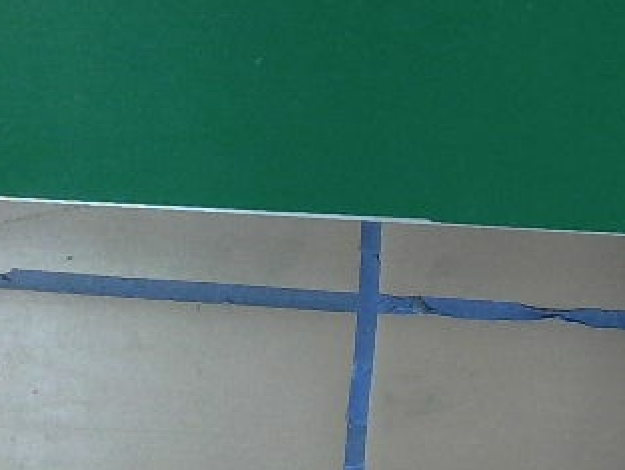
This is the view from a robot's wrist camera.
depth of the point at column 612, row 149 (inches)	14.7
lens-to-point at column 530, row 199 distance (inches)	14.9
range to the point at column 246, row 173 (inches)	15.1
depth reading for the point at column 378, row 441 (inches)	18.5
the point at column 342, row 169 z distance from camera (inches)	15.0
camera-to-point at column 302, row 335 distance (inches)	18.4
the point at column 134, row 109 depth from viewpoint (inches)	15.2
